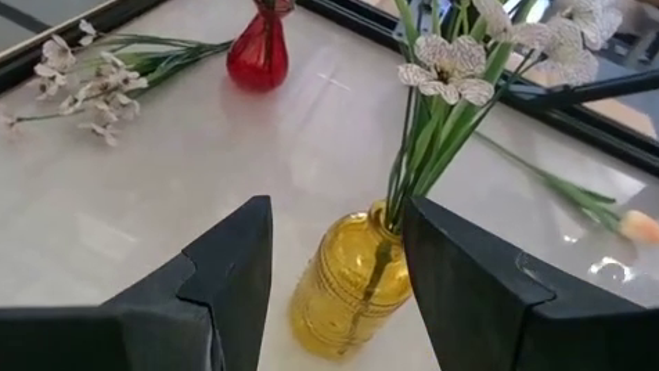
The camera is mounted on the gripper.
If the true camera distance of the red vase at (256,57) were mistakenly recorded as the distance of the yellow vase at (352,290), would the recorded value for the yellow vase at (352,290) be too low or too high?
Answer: too high
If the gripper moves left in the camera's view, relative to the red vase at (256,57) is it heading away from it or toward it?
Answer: toward it
